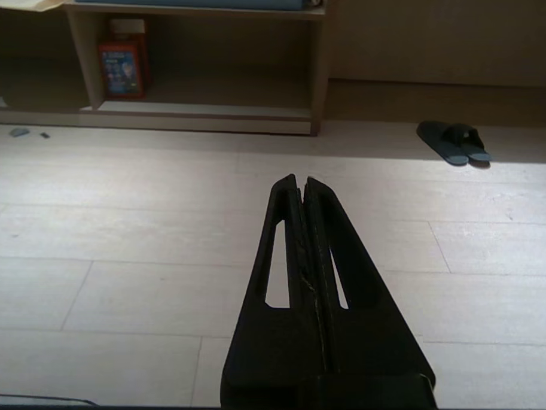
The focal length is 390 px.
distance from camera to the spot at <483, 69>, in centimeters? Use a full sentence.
In camera coordinates, the spot at <483, 69> has a depth of 180 cm.

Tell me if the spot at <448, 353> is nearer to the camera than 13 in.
nope

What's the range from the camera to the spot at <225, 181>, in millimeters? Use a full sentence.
Measured from the camera, the spot at <225, 181> is 1218 mm away.

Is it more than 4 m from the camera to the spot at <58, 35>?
nope

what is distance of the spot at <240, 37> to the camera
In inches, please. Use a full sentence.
From where the picture was taken, the spot at <240, 37> is about 67 in away.

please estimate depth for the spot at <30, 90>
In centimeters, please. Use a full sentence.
Relative to the camera, the spot at <30, 90> sits at a depth of 147 cm.

